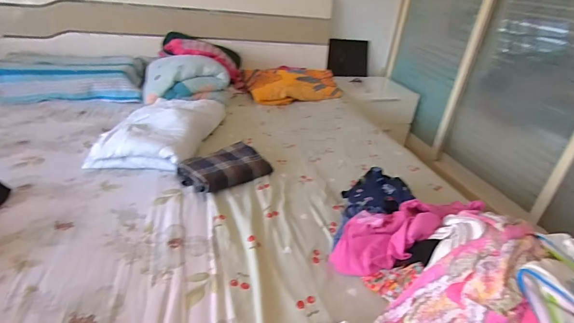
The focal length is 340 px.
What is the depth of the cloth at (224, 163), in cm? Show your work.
Endpoints: (181, 183), (261, 156)
True size ≈ 26.9 cm
Size in the image = sqrt((261 - 181)^2 + (183 - 156)^2) = 84 px
Depth = focal length * true size / size in the image = 340 * 26.9 / 84 = 108.9 cm
